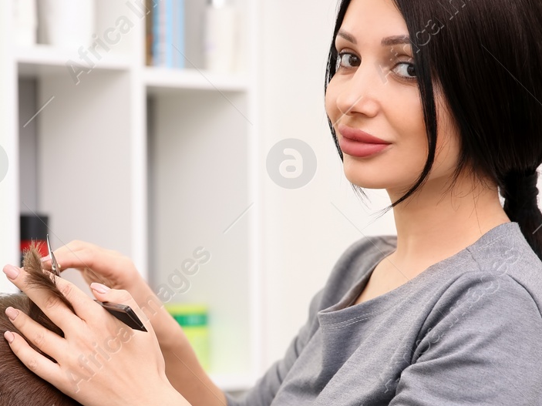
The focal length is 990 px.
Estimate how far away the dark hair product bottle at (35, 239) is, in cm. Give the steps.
Endpoints: (20, 214), (20, 264)
Actual size ≈ 10.3 cm
Size in the image = 264 − 214 = 50 px
Distance from the camera = focal length × actual size ÷ size in the image = 990 × 10.3 ÷ 50 = 203.9 cm
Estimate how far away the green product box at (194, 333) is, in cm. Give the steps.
Endpoints: (168, 304), (209, 369)
Actual size ≈ 17.7 cm
Size in the image = √((209 − 168)² + (369 − 304)²) = 77 px
Distance from the camera = focal length × actual size ÷ size in the image = 990 × 17.7 ÷ 77 = 227.6 cm
